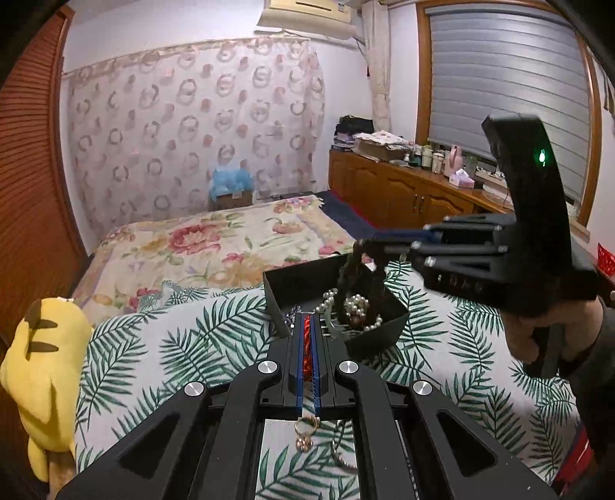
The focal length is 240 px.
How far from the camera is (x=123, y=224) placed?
5.226 feet

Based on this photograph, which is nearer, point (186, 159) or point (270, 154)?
point (186, 159)

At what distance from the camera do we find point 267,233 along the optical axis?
111.0 centimetres

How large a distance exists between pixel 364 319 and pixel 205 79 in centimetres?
206.2

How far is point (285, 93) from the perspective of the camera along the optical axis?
1.670 meters

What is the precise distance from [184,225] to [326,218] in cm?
78.0

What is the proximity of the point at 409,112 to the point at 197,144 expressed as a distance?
71.79 inches

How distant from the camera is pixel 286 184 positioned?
211.5cm

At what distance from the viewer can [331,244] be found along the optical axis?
1.025m

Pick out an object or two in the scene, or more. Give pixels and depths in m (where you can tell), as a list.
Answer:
- black open box (384,330): 0.224 m
- yellow plush toy (42,369)
- red cord bracelet (306,342)
- wooden sideboard (404,192): 1.491 m

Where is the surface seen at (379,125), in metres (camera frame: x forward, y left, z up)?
(1.830, -0.664, 1.247)

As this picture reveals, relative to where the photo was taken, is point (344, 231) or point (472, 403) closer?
point (472, 403)

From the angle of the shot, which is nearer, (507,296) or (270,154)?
(507,296)

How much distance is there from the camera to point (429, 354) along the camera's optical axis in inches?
9.76

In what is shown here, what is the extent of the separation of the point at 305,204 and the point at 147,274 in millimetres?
958

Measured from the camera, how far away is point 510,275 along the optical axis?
0.087 m

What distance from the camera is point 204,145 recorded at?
5.427ft

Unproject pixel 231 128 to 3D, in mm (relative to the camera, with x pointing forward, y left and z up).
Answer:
(1680, 630, 1116)
